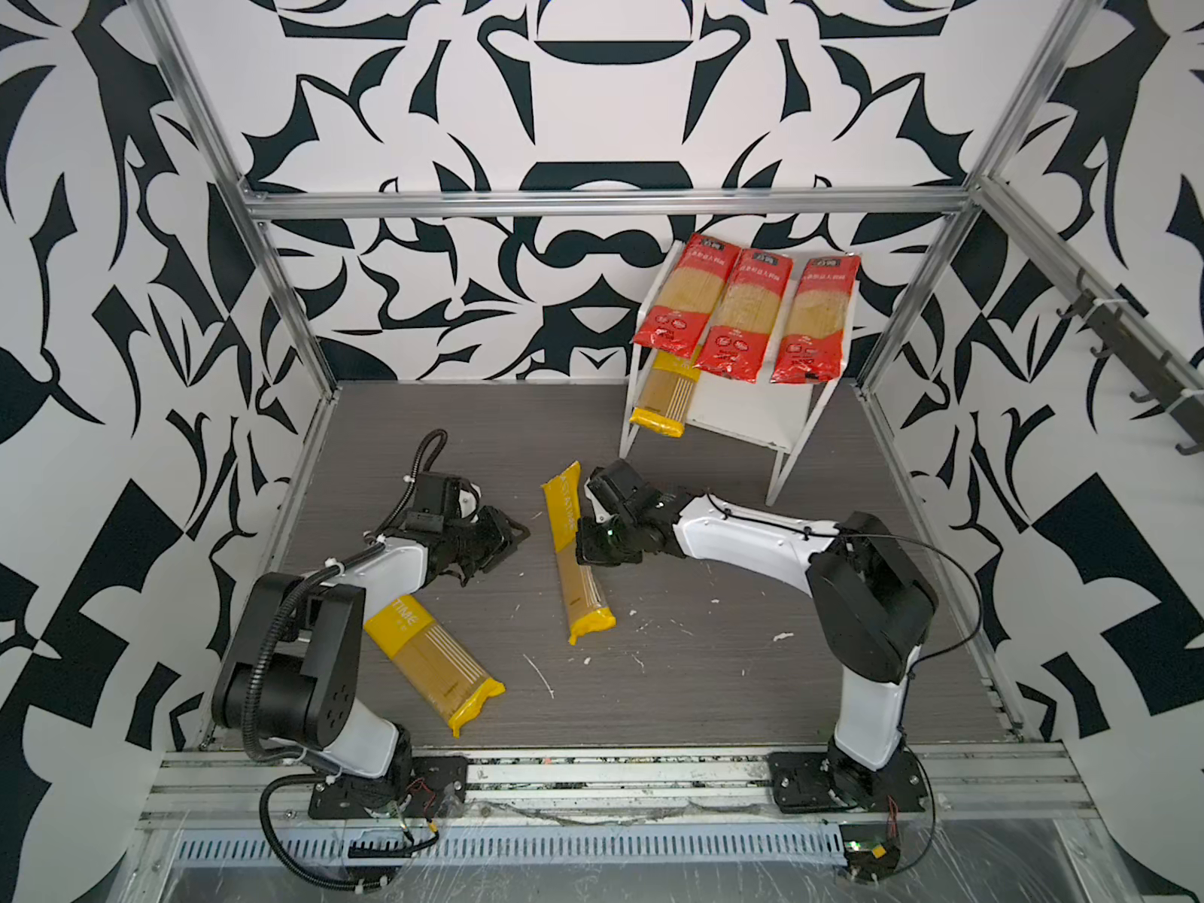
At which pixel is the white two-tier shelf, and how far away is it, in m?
(775, 417), 0.964 m
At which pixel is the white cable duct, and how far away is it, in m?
(752, 840), 0.722 m
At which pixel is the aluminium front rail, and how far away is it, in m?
(986, 785), 0.772 m
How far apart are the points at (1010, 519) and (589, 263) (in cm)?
81.1
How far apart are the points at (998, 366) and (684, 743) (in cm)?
75.8
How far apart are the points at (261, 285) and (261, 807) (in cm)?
83.7
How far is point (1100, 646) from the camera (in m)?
0.725
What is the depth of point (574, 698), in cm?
83.8
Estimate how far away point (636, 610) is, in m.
0.917
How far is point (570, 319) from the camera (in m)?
1.162
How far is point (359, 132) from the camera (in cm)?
88.0
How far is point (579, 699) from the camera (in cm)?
83.2
